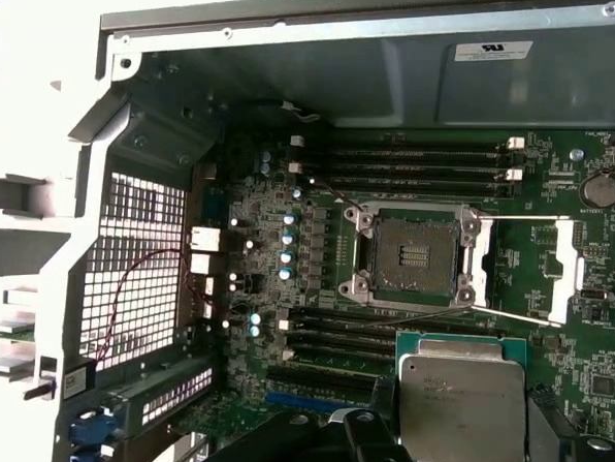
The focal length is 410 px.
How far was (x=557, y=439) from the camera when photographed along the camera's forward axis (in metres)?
0.106

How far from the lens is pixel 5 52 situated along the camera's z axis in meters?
0.341

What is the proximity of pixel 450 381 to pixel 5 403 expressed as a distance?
371 mm

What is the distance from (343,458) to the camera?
0.104 m

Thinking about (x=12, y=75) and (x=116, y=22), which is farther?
(x=12, y=75)

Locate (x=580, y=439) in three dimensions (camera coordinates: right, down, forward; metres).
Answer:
(0.071, 0.054, 0.105)

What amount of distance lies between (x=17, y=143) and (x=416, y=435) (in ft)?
1.217

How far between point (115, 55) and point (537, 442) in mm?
194

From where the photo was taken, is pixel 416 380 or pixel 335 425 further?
pixel 416 380

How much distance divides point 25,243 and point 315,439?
0.589 ft

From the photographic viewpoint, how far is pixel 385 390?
146 mm

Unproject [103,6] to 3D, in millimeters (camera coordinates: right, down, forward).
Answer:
(-164, -180, 325)

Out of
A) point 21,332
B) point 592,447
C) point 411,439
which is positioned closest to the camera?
point 592,447

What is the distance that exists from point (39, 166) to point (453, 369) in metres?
0.347

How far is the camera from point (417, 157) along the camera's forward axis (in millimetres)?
276

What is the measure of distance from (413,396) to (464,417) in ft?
0.059

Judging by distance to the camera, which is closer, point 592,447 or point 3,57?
point 592,447

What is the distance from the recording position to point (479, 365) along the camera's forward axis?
5.64 inches

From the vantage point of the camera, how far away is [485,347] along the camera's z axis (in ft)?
0.497

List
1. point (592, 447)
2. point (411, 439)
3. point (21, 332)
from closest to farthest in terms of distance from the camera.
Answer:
point (592, 447)
point (411, 439)
point (21, 332)

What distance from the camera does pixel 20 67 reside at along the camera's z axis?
0.340 meters

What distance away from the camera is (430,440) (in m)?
0.140

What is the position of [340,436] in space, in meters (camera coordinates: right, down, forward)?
(0.009, 0.056, 0.111)
